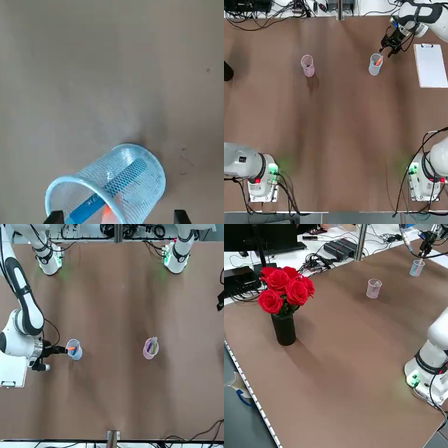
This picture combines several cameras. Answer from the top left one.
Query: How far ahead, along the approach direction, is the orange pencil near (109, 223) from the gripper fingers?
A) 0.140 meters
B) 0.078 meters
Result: B
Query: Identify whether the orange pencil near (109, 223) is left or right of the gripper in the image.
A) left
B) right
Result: A
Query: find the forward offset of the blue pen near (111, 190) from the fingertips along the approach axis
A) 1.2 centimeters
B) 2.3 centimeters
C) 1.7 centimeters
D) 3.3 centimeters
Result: D
